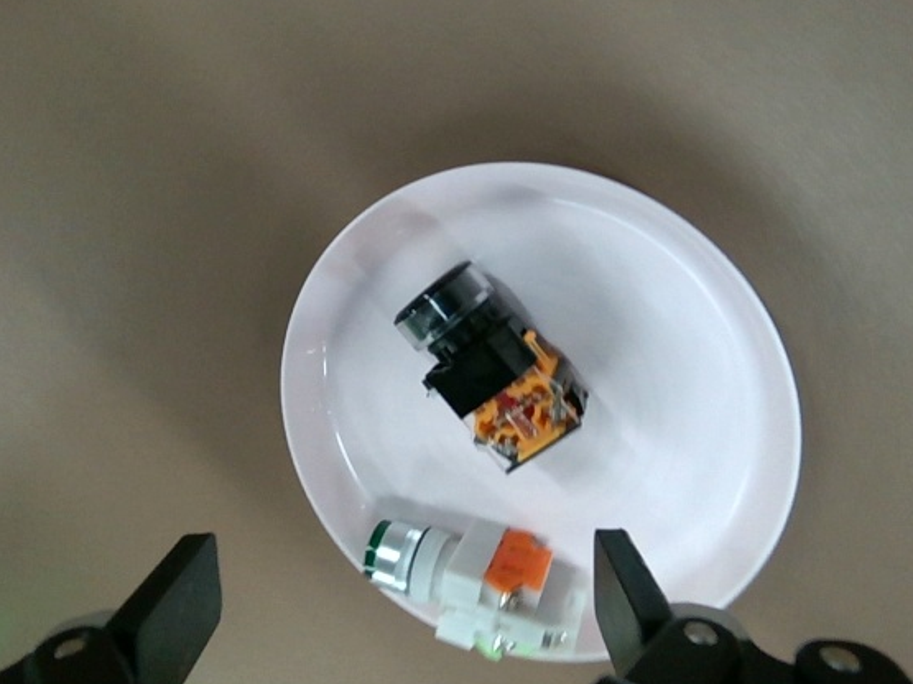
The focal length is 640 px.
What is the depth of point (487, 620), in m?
0.223
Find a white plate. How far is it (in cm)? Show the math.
Location: (683, 454)
Edges: (285, 347), (797, 403)
Apparent size = sqrt((797 - 285)**2 + (403 - 347)**2) = 515 px
Actual size ~ 18.0 cm
Distance from the camera = focal length * actual size / apparent size = 640 * 18.0 / 515 = 22.4 cm
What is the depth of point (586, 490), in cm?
23.9
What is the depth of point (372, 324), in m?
0.250
